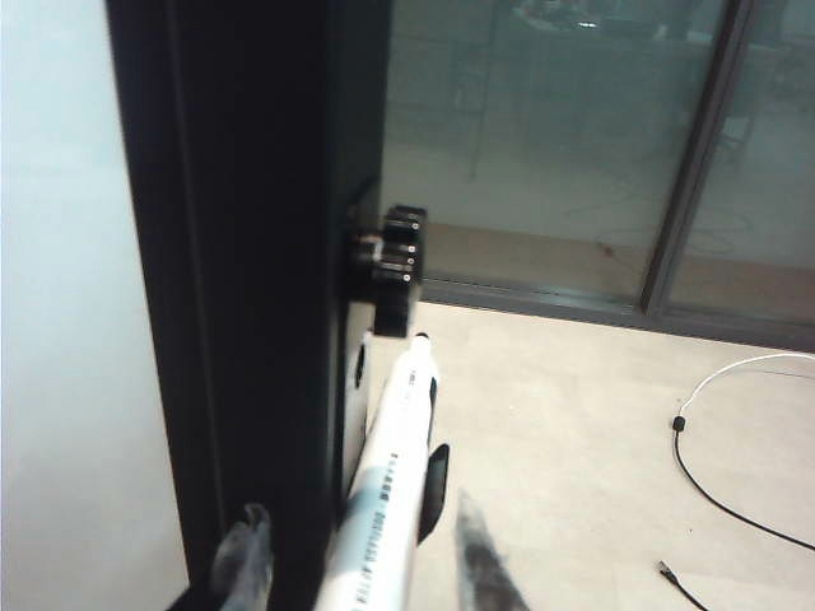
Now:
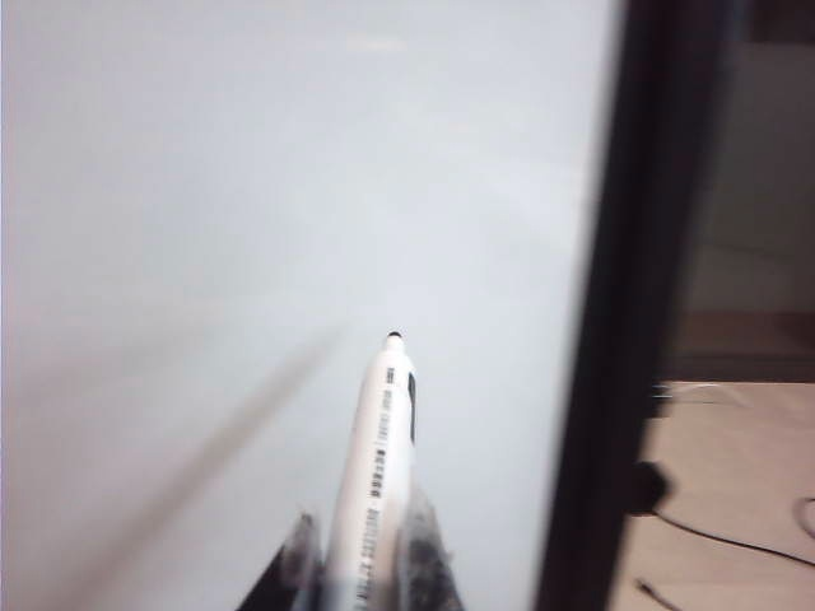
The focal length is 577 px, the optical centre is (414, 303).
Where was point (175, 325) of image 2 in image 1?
out of view
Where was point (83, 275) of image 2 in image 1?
out of view
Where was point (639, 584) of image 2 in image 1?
[661, 569]
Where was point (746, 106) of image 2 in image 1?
out of view
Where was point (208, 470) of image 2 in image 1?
out of view
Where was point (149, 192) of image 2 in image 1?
out of view
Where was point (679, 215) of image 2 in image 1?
out of view
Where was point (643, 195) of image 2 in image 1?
out of view
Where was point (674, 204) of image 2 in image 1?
out of view
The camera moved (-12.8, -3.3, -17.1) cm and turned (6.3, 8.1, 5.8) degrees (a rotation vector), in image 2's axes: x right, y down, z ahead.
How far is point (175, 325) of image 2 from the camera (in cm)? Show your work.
Match in image 1: out of view, so can't triangulate
Estimated depth ≈ 23.9 cm
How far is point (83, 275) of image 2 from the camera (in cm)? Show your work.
Match in image 1: out of view, so can't triangulate
Estimated depth ≈ 23.0 cm
